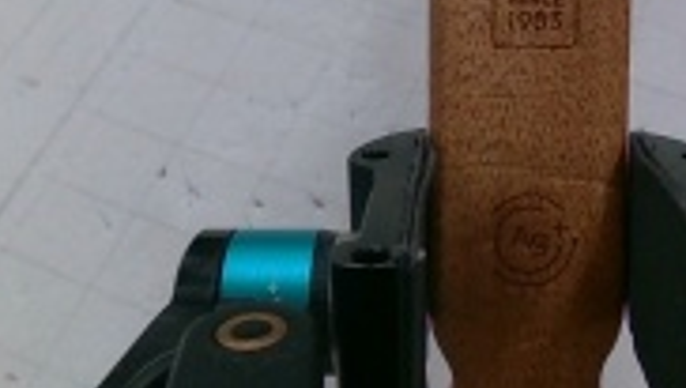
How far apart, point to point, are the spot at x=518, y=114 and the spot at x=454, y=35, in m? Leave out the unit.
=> 0.01
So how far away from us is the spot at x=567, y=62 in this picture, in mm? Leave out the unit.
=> 87
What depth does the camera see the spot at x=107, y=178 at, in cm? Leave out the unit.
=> 21
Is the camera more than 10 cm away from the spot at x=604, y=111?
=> No.
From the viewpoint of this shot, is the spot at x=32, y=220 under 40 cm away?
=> Yes.
